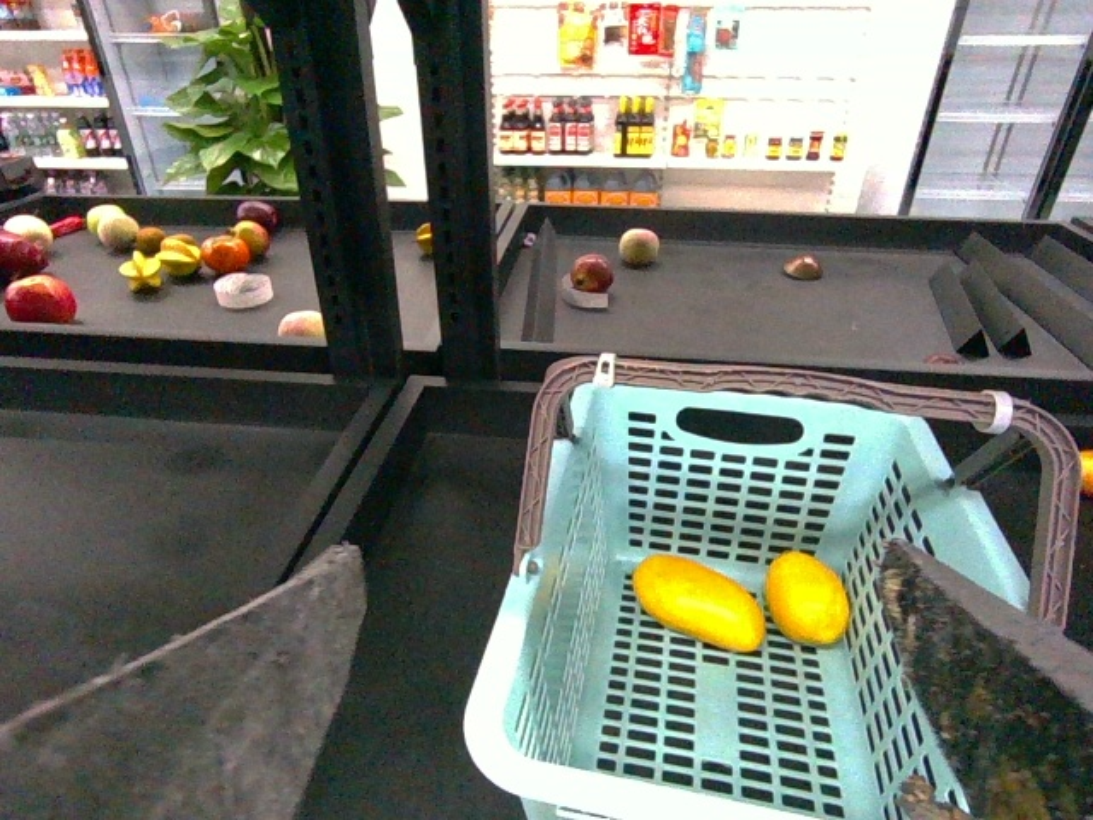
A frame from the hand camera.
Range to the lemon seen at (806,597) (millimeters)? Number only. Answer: 573
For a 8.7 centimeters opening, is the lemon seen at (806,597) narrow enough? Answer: yes
